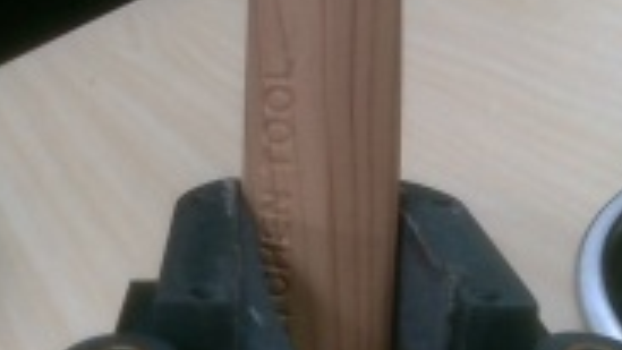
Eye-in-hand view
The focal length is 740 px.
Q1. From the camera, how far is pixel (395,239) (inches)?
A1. 3.6 in.

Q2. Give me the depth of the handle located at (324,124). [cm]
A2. 8.7 cm.

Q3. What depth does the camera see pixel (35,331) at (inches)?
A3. 12.2 in.

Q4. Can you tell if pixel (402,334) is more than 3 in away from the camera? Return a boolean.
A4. True

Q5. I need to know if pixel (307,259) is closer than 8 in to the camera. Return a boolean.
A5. True

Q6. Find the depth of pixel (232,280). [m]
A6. 0.077 m.

